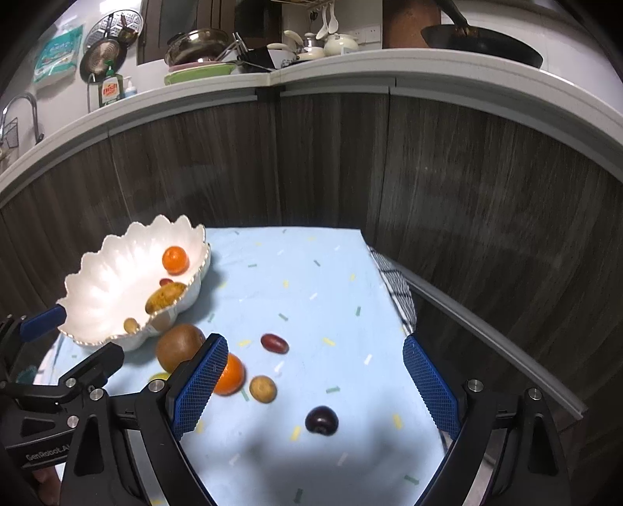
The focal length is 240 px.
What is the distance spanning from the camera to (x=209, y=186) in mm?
576

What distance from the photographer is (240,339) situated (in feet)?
0.892

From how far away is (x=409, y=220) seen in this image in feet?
1.272

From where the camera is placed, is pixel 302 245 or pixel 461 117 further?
pixel 302 245

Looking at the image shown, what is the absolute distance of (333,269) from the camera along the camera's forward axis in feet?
1.207

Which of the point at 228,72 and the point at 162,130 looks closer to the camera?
the point at 162,130

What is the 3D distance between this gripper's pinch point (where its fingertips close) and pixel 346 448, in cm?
13.4

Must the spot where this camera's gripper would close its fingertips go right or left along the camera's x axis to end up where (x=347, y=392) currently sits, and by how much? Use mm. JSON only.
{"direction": "right", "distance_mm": 32}

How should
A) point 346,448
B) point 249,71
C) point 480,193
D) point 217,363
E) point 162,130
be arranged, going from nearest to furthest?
point 217,363
point 346,448
point 480,193
point 162,130
point 249,71

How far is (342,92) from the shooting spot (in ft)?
1.204

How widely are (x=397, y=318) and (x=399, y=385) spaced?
0.089 meters

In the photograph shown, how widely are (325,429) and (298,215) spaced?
23.11 inches

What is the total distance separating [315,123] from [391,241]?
308 millimetres

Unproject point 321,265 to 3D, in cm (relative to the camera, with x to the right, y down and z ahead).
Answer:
(1.0, -0.5, 37.6)

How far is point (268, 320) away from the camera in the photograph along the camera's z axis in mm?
295

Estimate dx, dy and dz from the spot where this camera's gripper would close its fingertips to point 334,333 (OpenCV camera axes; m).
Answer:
(0.022, 0.040, 0.148)

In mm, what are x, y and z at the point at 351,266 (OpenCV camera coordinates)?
(56, -3, 369)

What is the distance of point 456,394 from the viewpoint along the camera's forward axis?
6.3 centimetres

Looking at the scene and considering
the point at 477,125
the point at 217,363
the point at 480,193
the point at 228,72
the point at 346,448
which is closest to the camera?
the point at 217,363

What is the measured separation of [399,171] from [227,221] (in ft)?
1.658

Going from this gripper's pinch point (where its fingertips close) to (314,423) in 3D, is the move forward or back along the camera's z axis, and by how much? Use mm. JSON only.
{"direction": "forward", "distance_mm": 47}

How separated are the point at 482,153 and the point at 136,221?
28.47 inches

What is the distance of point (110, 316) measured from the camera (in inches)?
10.75

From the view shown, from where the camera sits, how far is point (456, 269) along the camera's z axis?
0.345 m

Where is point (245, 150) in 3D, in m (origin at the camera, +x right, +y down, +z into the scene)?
(-0.190, -0.324, 0.585)

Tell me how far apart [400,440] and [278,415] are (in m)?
0.118

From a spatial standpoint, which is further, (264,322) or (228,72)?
(228,72)
